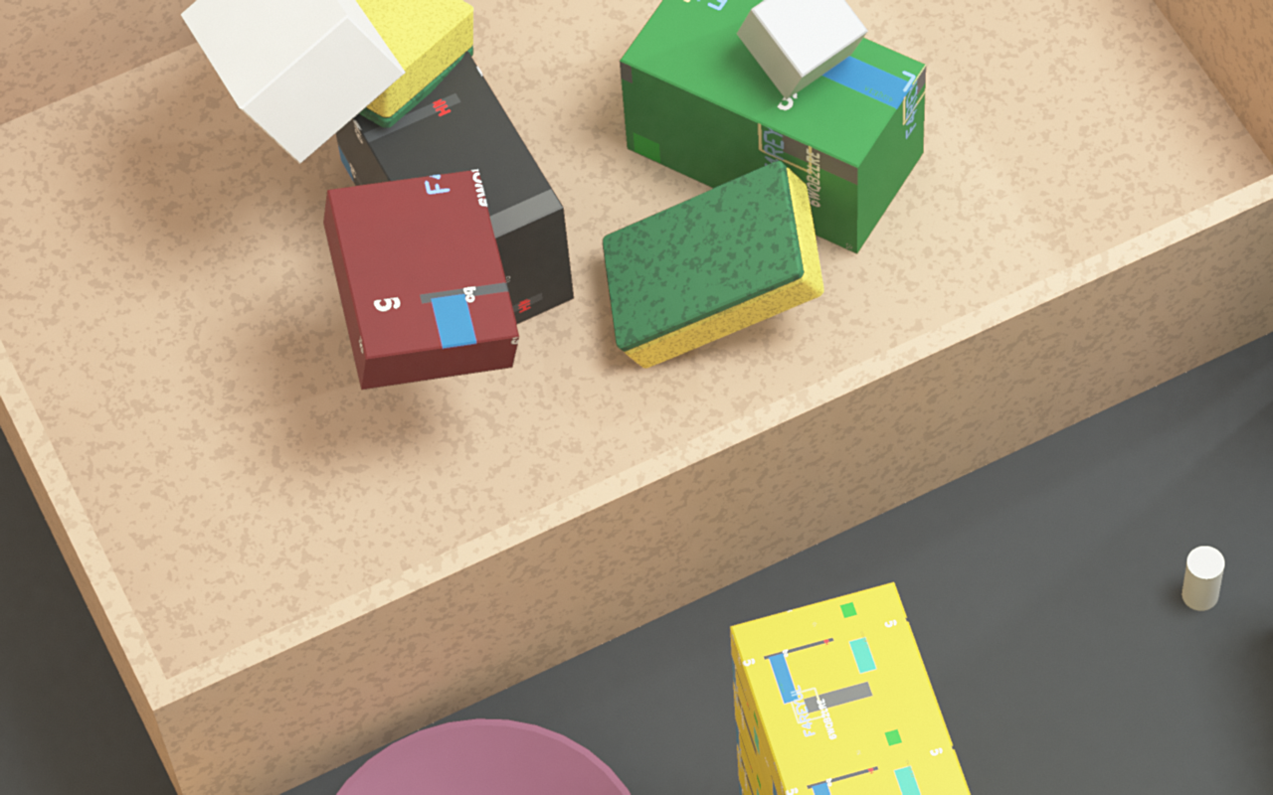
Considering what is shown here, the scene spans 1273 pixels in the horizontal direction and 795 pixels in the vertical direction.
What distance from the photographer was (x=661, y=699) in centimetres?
166.3

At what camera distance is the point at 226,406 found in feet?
5.74

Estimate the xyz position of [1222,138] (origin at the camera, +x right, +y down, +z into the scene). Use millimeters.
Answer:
(279, -123, 1798)

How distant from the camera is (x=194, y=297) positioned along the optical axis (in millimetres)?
1780

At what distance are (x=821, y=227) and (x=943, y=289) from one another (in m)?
0.06

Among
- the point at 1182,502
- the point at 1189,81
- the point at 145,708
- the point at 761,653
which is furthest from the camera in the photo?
the point at 1189,81

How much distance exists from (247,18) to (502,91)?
0.18 metres

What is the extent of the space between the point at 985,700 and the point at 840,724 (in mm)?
237

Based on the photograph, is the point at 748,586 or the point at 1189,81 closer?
the point at 748,586

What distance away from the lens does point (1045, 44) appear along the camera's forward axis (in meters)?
1.83

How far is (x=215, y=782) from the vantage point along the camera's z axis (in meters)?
1.61

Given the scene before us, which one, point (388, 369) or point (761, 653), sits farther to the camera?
point (388, 369)

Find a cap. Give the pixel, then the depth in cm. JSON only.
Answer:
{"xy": [1202, 578], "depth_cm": 164.8}

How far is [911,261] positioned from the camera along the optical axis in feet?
5.81

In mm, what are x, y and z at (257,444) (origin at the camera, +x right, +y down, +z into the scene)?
(-174, 22, 1737)

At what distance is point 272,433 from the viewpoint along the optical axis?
1.74 meters

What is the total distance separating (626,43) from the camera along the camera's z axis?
6.050 feet

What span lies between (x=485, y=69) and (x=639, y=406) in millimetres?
208

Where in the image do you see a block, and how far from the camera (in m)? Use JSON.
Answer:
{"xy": [801, 39], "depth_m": 1.699}
